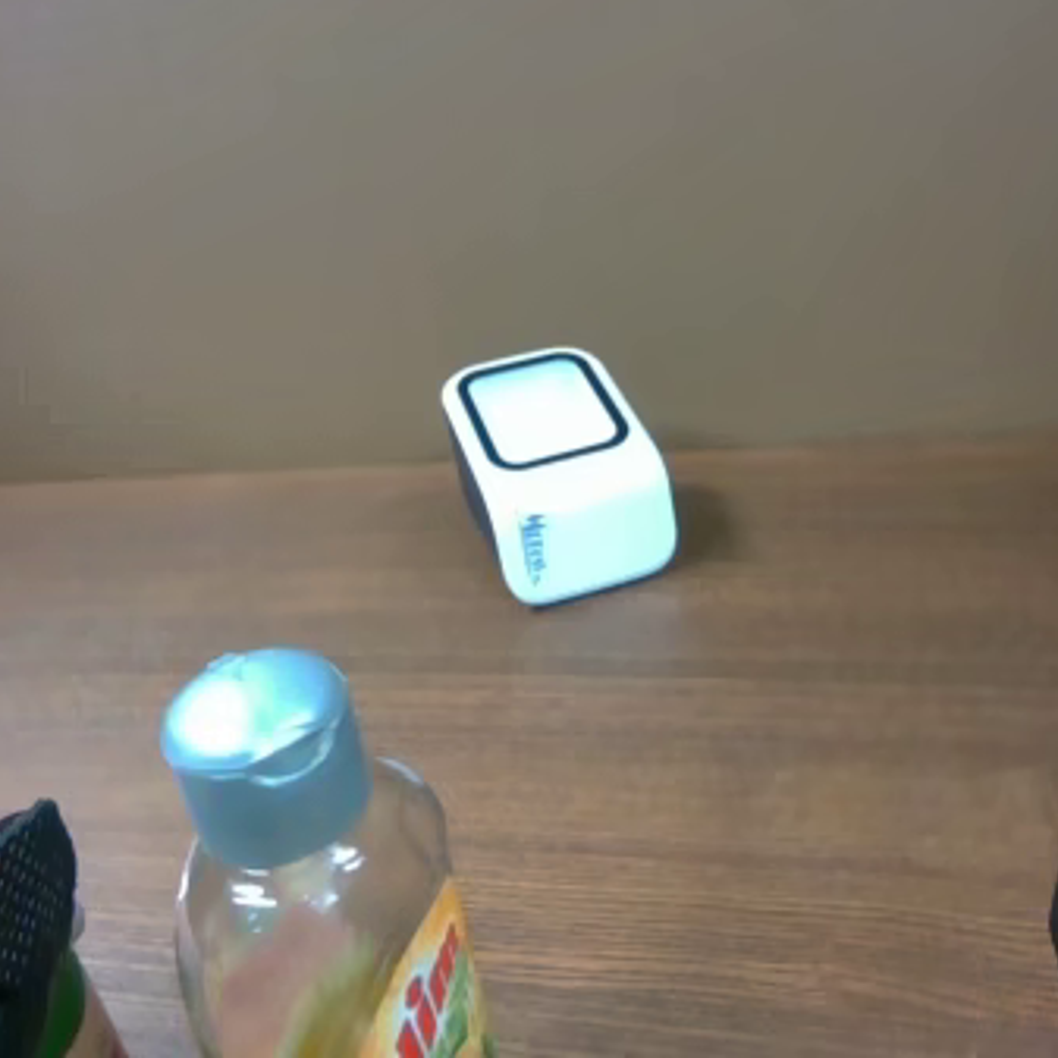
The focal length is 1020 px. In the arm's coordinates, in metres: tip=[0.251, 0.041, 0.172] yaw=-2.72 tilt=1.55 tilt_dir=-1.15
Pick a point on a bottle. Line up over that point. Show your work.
Bottle: pixel (328, 968)
Spot straight below the gripper: below the picture
Gap right in the picture: about -0.050 m
Gap up in the picture: about 0.052 m
Picture right, in the arm's axes = (cos(yaw), sin(yaw)) = (cos(-2.72), sin(-2.72)) = (-0.912, -0.409)
Picture up, in the arm's axes = (-sin(yaw), cos(yaw)) = (0.409, -0.912)
Move = gap right * picture right + gap up * picture up = -0.050 * (-0.912, -0.409) + 0.052 * (0.409, -0.912) = (0.067, -0.027) m
Target = tip + move = (0.251, 0.041) + (0.067, -0.027) = (0.318, 0.014) m
Distance to move = sqrt(0.067^2 + (-0.027)^2) = 0.072 m
Already lined up (within 0.02 m)? 0.072 >= 0.02, so no
